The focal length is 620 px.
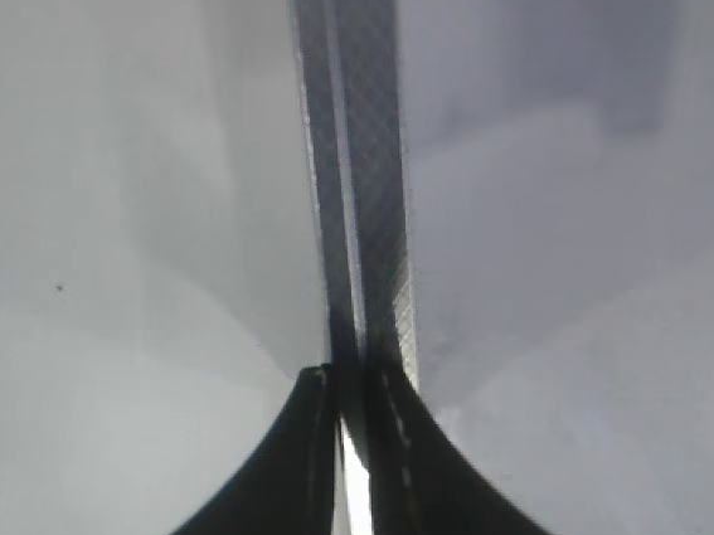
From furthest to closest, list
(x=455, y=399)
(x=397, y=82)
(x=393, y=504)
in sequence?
1. (x=455, y=399)
2. (x=397, y=82)
3. (x=393, y=504)

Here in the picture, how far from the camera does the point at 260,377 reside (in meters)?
0.130

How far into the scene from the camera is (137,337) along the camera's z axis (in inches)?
4.91

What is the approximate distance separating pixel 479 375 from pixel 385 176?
0.144 ft

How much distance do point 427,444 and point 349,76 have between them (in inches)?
2.33

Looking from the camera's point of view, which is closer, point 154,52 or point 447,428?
point 154,52

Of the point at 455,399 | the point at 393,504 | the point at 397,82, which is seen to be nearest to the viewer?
the point at 393,504

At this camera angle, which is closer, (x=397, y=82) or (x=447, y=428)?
(x=397, y=82)

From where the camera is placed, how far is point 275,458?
8.5 cm

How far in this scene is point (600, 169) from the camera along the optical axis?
110 mm

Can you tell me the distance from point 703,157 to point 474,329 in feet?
0.165

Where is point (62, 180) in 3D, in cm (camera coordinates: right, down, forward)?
(-5.4, -1.6, 11.3)

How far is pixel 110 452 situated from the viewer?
13.4 centimetres

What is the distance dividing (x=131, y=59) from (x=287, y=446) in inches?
2.76

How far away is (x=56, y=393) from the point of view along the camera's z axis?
0.128m

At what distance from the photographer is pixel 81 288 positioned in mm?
120

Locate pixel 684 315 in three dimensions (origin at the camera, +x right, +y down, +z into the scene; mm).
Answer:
(63, 9, 122)

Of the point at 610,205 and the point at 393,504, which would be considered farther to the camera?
the point at 610,205

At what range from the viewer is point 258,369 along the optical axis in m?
0.129

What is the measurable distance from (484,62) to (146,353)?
3.36 inches

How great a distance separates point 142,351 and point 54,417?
24mm

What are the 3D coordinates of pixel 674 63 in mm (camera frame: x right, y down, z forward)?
(54, -35, 107)

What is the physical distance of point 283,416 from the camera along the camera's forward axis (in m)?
0.097
